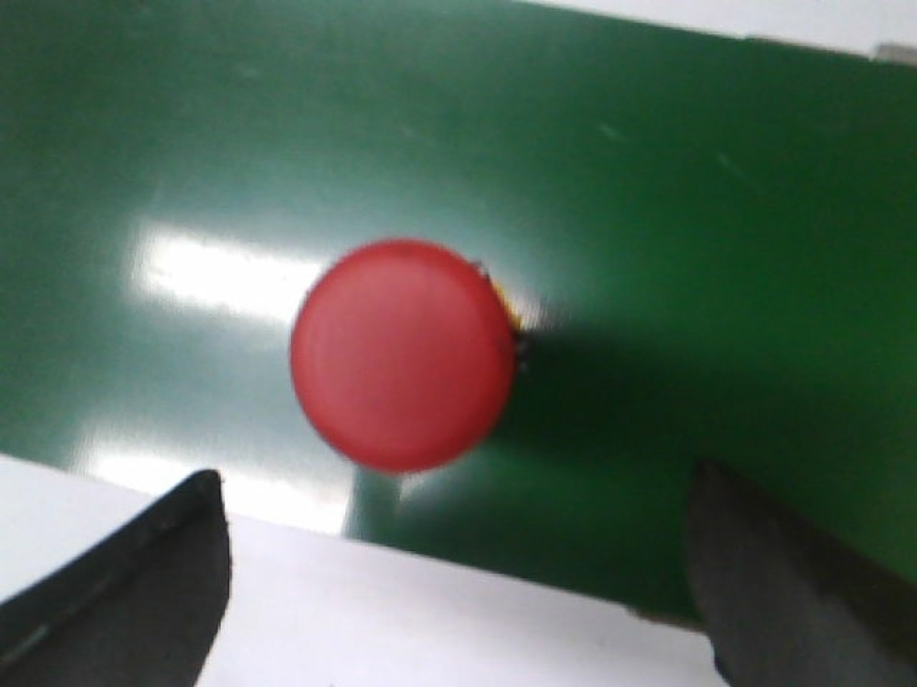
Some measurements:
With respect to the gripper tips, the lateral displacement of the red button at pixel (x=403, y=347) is 0.4 inches left.
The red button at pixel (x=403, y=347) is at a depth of 3.7 inches.
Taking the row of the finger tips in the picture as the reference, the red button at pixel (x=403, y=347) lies above it.
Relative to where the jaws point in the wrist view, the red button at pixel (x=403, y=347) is 1.4 inches up.
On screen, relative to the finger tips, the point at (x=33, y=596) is lower.
